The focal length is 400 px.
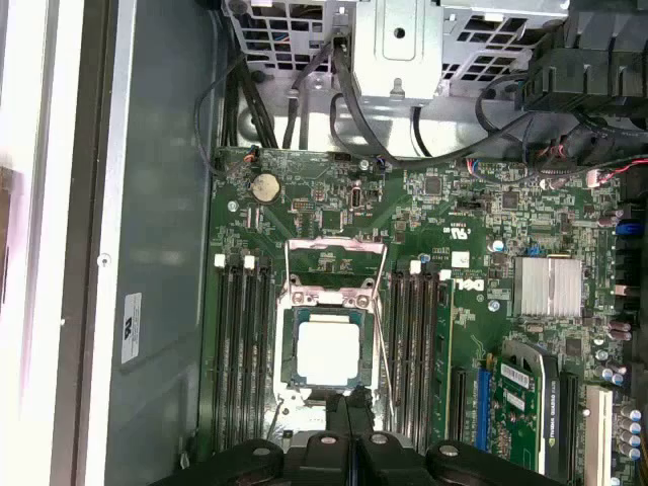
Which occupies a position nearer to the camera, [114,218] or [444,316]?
[114,218]

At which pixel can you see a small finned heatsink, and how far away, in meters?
[549,287], 0.286 meters

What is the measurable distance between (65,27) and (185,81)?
0.545 ft

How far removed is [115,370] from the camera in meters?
0.168

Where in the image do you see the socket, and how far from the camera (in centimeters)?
[295, 400], 28.8 centimeters

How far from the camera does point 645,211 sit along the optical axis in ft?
0.916

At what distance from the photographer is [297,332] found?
11.37 inches

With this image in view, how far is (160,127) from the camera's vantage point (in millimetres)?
204

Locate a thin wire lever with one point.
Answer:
(385,363)

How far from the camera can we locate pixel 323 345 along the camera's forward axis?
284mm

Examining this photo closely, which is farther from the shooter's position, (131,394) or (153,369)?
(153,369)

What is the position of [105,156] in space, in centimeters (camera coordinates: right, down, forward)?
(-7.8, -3.3, 14.4)

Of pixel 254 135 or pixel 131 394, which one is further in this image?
pixel 254 135

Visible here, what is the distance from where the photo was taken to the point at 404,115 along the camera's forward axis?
31.3cm

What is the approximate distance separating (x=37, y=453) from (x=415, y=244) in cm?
32.5

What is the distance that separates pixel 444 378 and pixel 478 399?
0.048m

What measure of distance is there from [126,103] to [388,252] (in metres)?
0.202

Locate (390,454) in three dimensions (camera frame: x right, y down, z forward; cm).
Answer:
(1.7, 5.2, 10.0)

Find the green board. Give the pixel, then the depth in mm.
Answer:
(476, 217), 298 mm

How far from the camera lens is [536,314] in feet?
0.940

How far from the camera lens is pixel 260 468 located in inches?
3.66
